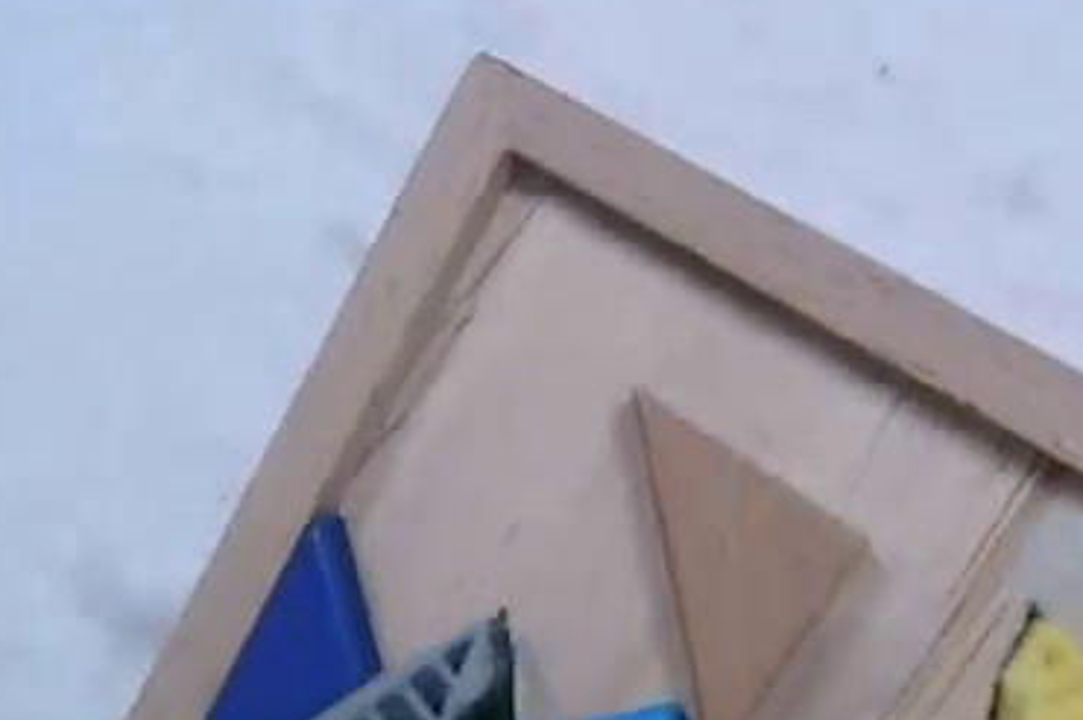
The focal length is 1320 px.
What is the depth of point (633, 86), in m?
0.173
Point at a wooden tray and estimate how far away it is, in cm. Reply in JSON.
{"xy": [563, 270], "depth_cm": 17.4}
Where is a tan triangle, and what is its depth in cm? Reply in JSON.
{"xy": [756, 560], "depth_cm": 16.9}
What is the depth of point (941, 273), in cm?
16.5
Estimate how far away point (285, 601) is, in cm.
17.8
